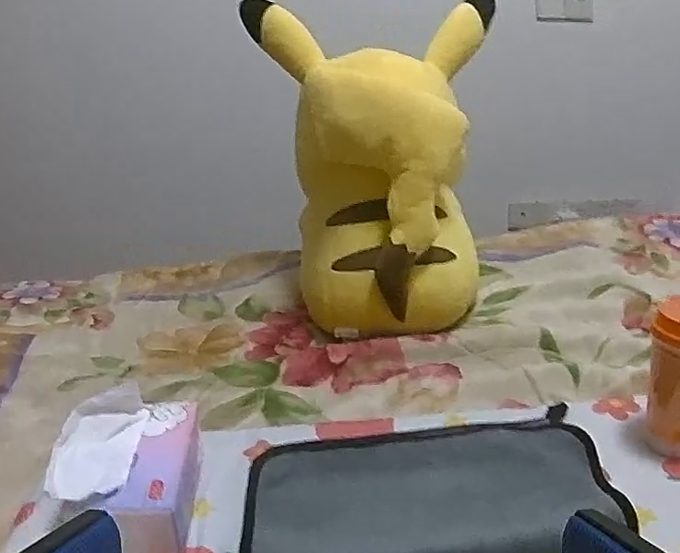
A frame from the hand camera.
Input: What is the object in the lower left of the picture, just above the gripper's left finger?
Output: It is a pink and purple tissue box with a white tissue sticking out.
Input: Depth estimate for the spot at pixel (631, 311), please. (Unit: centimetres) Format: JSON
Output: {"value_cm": 91.7}
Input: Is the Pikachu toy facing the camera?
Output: No, its back is to the camera.
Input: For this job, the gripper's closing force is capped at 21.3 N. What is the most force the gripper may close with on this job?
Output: The gripper may close with at most 21.3 N of force.
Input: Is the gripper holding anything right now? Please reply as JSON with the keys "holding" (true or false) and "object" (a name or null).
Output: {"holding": false, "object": null}
